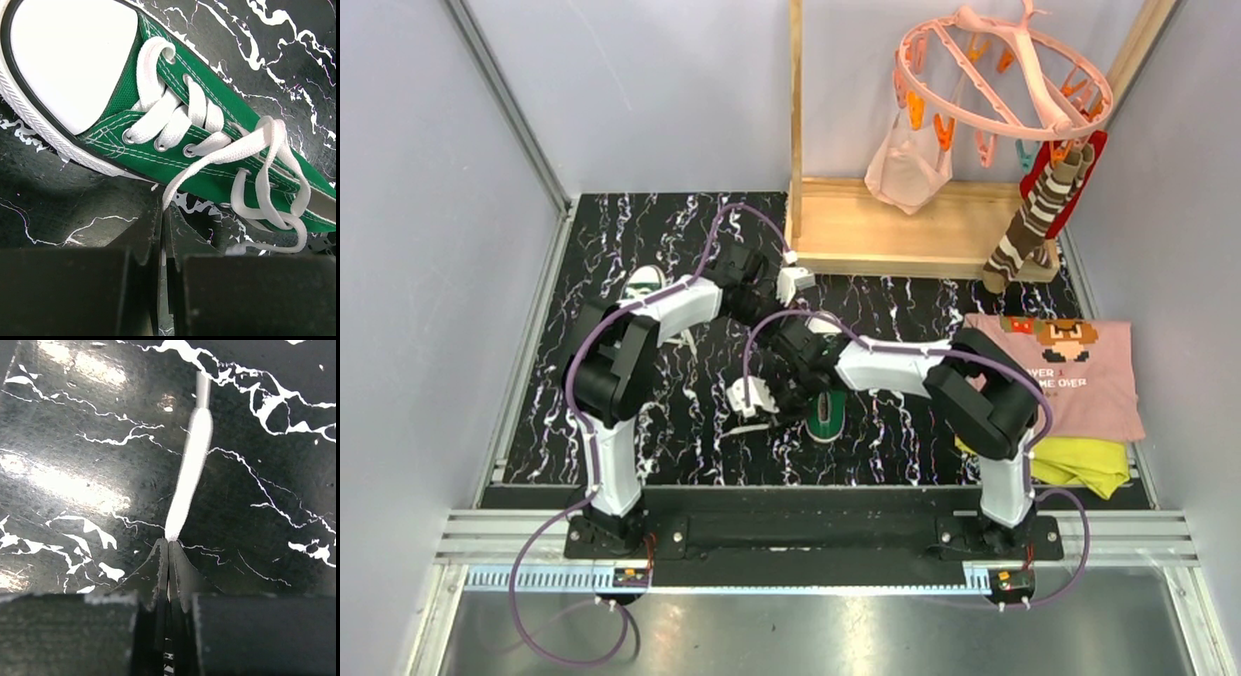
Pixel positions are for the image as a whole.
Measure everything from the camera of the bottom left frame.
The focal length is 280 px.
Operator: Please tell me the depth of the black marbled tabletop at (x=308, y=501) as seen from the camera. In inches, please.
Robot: It's roughly 6.1 inches from the lens.
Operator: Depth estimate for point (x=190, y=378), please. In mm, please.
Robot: Its depth is about 143 millimeters.
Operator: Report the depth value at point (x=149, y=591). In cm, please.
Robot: About 8.0 centimeters.
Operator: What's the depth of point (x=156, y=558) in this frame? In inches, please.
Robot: That's 4.5 inches.
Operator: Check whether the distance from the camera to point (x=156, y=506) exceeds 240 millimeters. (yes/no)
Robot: no
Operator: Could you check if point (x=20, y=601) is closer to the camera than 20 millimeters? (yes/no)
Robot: no
